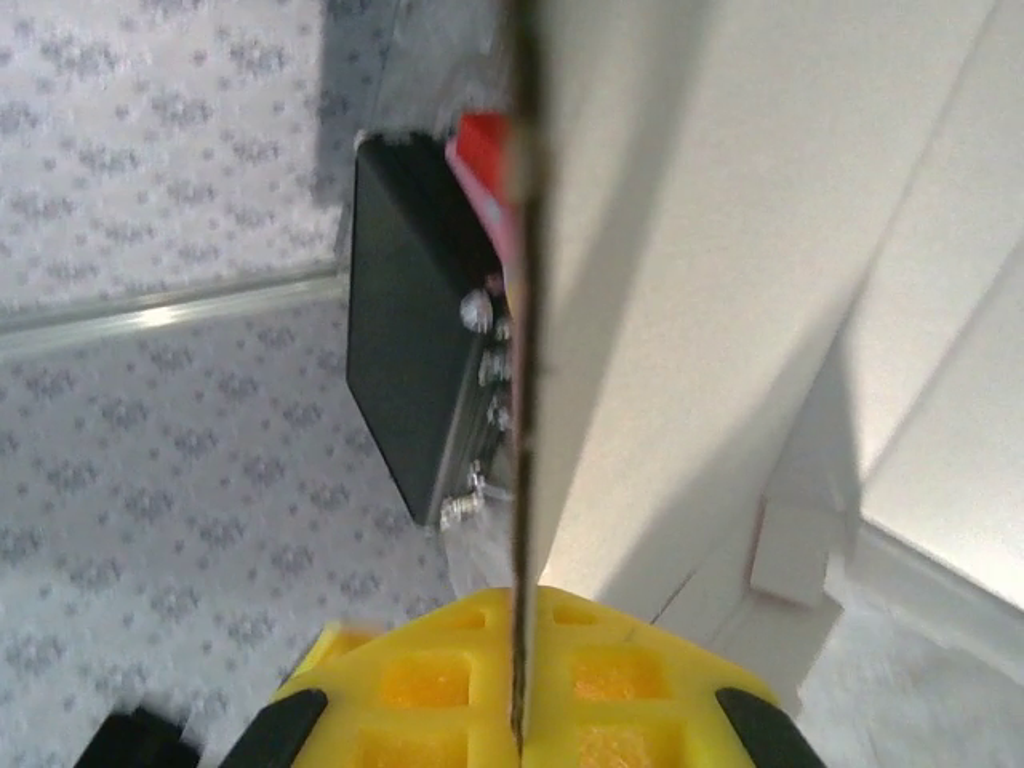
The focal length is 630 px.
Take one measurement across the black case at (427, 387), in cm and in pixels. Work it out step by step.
Real size ≈ 32.5 cm
Edge pixels: (427, 136), (427, 524)
Size in pixels = 524 − 136 = 388 px
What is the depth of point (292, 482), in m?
0.78
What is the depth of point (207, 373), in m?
0.80
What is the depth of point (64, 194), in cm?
58.4
